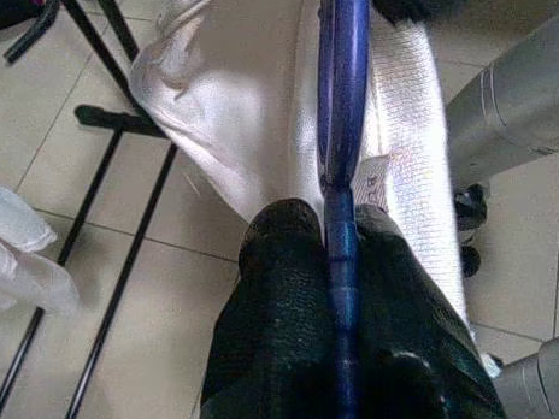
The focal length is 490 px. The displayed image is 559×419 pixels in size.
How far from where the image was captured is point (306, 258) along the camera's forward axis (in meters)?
0.071

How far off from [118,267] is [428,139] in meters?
0.934

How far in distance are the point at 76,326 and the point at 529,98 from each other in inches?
34.25

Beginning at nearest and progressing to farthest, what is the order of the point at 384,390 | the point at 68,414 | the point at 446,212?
the point at 384,390 < the point at 446,212 < the point at 68,414

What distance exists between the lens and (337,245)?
0.070 meters

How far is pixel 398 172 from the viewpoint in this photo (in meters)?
0.123

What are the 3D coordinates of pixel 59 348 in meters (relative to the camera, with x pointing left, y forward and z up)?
(0.414, 0.934, -0.262)

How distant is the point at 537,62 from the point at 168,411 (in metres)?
0.780

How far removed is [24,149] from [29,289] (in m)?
0.665

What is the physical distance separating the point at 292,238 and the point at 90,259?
3.265 ft

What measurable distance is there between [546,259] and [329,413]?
3.134 feet

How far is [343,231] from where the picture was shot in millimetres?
71

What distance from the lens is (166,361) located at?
2.927 feet

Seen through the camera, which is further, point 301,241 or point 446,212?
point 446,212

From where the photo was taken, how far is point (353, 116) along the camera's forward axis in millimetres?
69

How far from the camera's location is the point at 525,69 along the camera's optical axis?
382mm

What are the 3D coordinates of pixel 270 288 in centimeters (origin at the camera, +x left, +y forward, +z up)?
(0.1, 6.6, -1.1)

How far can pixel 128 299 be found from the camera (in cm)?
94.9

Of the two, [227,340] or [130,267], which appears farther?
[130,267]

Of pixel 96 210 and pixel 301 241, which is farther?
pixel 96 210

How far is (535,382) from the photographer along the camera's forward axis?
0.349 meters

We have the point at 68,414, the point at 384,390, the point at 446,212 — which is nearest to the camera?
the point at 384,390

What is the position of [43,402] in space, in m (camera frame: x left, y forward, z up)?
(0.427, 0.902, -0.350)
